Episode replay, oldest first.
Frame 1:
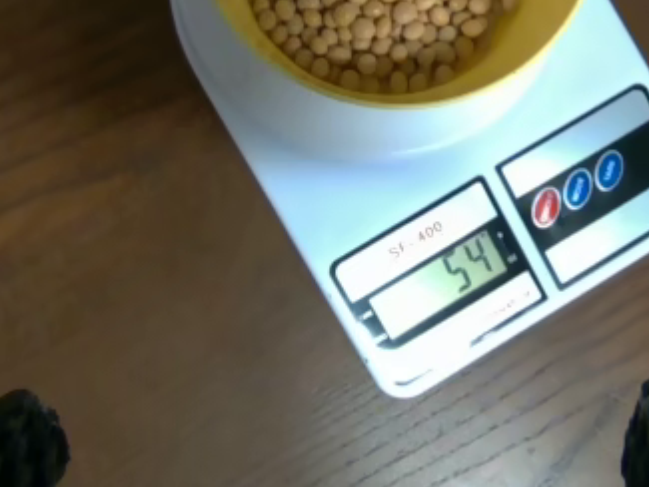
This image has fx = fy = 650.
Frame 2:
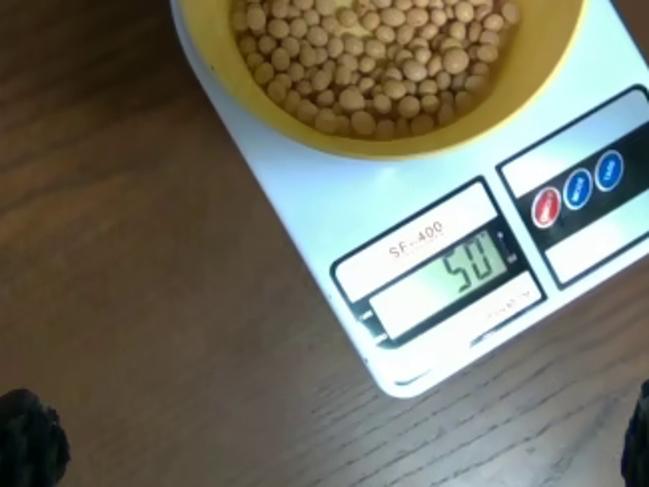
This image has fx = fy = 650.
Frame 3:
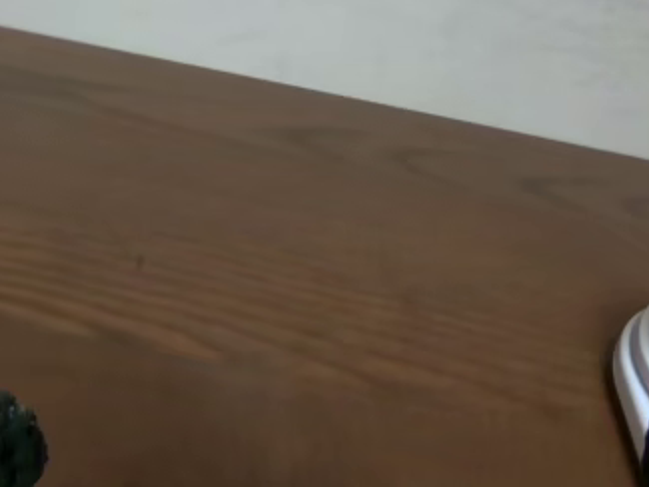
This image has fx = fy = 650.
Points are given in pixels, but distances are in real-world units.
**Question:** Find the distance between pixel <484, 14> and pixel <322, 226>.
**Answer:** 270 mm

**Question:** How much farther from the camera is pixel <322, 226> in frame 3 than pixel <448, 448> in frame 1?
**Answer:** 161 mm

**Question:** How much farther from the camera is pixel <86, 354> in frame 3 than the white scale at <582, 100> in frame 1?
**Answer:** 67 mm

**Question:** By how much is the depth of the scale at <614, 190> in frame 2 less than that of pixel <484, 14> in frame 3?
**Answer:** 309 mm

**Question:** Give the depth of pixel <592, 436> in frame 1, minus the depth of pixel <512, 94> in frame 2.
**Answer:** 72 mm

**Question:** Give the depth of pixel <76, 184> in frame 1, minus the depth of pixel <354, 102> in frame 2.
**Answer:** 47 mm

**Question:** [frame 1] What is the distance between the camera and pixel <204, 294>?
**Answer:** 262 mm

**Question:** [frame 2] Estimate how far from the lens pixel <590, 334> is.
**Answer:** 267 mm

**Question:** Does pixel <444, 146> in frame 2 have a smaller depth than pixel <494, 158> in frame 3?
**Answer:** yep

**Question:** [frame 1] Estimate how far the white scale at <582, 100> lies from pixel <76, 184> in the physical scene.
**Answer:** 199 mm

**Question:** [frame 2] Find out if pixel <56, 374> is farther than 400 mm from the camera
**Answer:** nope

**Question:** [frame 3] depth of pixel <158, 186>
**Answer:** 429 mm

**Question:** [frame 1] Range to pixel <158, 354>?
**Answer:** 262 mm

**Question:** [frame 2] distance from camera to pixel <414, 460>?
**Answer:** 266 mm

